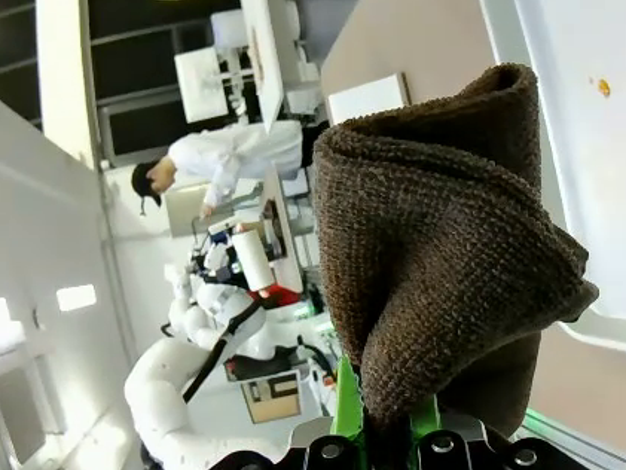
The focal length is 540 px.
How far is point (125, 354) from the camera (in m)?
5.229
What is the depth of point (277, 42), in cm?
187.1
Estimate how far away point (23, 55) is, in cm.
491.2
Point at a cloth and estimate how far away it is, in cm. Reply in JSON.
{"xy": [449, 269], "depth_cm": 11.7}
